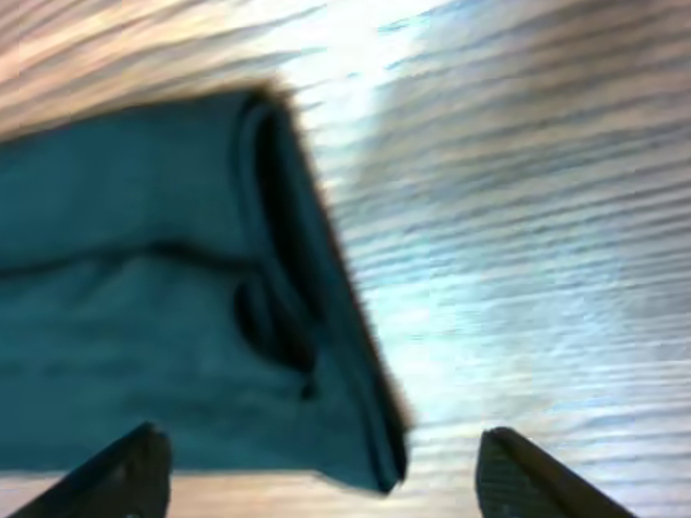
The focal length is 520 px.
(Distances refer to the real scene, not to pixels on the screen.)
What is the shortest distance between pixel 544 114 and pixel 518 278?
48 millimetres

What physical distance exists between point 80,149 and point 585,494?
0.552ft

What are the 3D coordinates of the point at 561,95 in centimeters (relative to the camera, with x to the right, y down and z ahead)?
(5.1, -3.9, 12.6)

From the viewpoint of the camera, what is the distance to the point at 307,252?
166 mm

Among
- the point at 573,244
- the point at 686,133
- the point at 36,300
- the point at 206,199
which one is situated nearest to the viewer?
the point at 686,133

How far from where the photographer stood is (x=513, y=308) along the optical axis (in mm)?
160

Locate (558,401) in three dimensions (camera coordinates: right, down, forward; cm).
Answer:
(7.0, 4.7, 17.4)

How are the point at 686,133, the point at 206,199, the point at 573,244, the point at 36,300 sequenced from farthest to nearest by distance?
1. the point at 36,300
2. the point at 206,199
3. the point at 573,244
4. the point at 686,133

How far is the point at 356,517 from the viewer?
0.236 meters

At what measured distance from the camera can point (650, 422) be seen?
0.555 feet

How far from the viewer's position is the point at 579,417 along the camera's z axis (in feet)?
0.575

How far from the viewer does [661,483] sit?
0.181 m

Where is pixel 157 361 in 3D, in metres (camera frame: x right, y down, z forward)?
(-0.077, 0.042, 0.208)

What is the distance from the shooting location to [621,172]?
0.132m

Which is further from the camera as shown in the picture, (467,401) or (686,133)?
(467,401)

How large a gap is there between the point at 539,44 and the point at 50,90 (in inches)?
5.62

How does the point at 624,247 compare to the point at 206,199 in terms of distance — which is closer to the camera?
the point at 624,247

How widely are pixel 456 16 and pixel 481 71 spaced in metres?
0.014

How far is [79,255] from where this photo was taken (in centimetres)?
19.0

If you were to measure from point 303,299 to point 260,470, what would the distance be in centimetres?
10.5

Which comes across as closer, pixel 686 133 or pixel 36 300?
pixel 686 133

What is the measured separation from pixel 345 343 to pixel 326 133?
0.074 metres

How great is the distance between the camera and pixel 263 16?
13.3 cm
